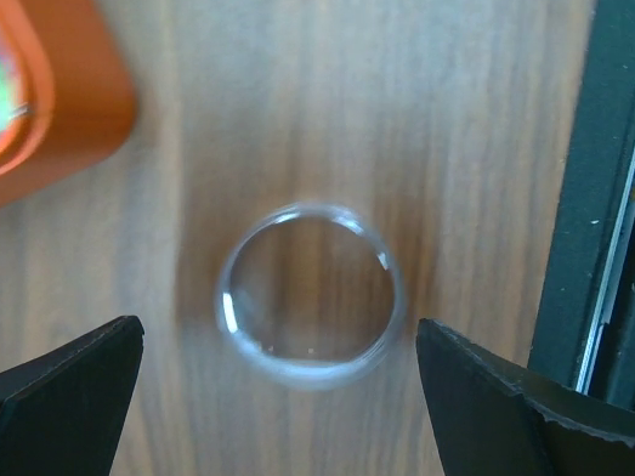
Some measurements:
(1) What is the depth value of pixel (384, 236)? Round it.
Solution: 17cm
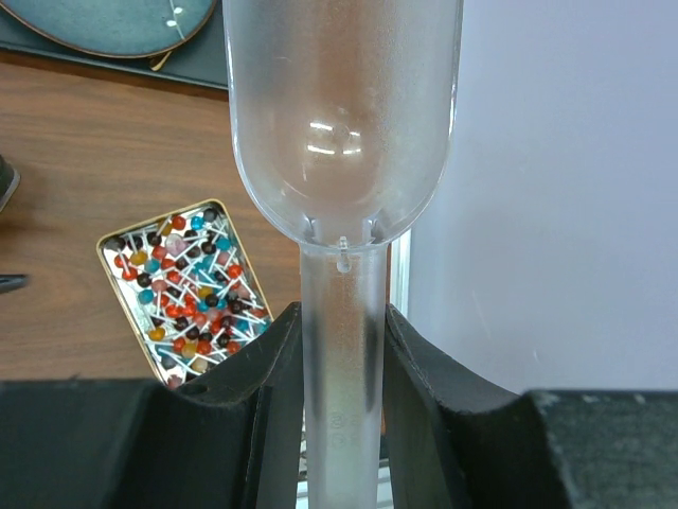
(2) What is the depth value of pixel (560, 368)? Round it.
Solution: 37cm
